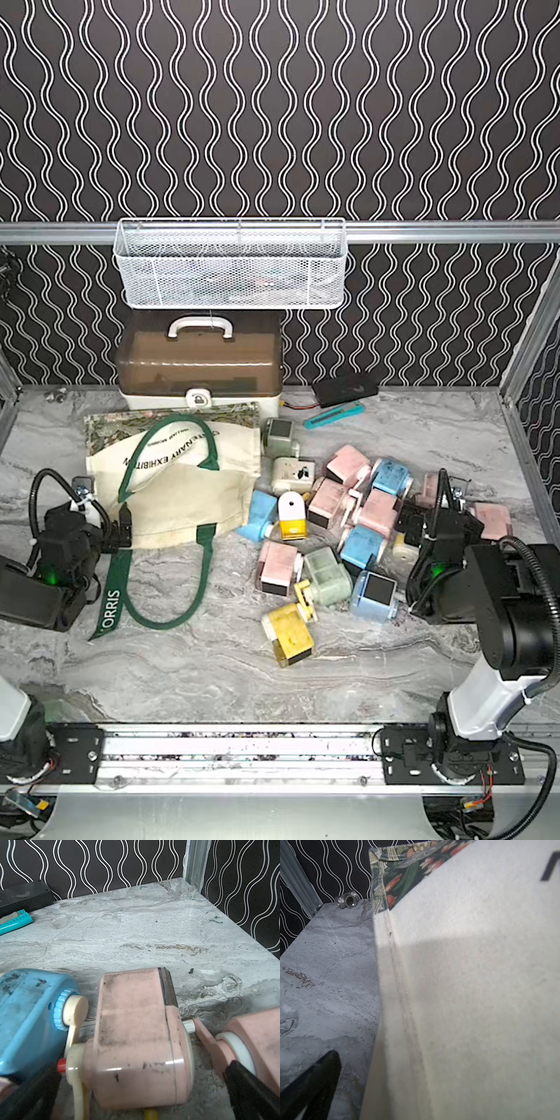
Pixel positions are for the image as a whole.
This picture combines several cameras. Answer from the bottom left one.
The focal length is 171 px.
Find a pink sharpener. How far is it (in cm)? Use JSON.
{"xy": [134, 1023], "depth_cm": 10.8}
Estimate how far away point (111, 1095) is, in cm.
9.6
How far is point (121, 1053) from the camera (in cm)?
9.8
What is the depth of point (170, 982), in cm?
13.1
